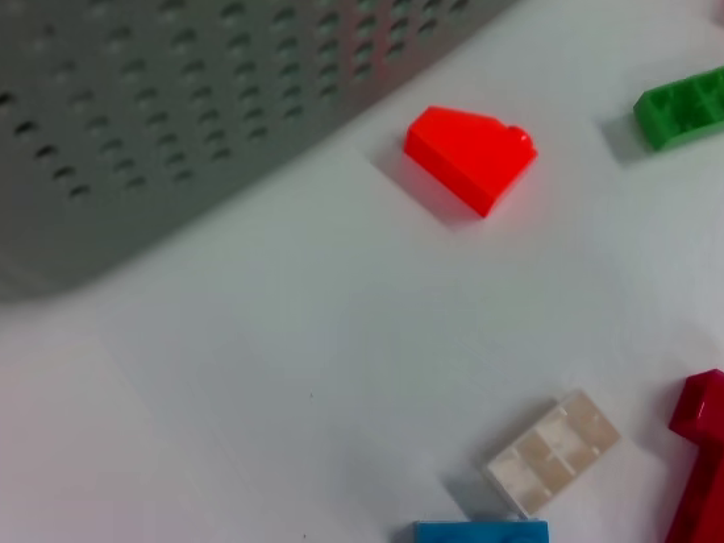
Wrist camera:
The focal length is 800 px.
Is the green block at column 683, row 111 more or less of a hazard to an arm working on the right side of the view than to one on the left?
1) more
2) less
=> 1
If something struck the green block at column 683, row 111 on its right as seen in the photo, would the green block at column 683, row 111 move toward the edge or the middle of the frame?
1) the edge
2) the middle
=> 2
